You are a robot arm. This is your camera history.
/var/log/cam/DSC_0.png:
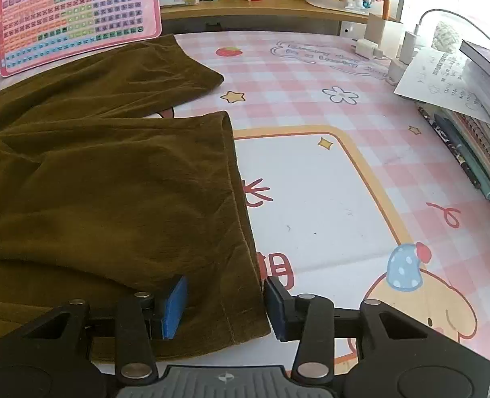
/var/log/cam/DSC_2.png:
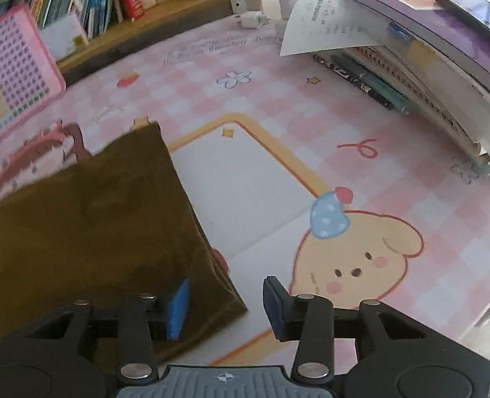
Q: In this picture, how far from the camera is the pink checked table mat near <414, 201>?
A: 20.7 centimeters
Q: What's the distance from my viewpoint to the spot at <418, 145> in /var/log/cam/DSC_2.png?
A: 24.0 centimeters
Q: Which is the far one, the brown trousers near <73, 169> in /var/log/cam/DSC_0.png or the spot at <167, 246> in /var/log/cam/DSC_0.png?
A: the brown trousers near <73, 169> in /var/log/cam/DSC_0.png
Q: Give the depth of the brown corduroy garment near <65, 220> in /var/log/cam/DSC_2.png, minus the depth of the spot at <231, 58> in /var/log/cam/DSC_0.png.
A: -14.3 centimeters
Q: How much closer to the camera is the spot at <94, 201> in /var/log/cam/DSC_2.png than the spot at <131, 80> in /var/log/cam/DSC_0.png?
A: 7.0 centimeters
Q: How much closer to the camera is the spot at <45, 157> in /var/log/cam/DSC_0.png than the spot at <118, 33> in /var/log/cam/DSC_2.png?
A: 26.1 centimeters
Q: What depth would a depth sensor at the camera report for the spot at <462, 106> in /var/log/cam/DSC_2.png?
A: 16.4 centimeters
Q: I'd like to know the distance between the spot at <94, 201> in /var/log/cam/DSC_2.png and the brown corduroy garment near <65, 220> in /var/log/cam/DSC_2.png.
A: 3.4 centimeters
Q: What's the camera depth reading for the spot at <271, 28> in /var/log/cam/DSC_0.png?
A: 52.8 centimeters
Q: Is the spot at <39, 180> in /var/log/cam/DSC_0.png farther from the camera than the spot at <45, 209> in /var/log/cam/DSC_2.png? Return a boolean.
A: false
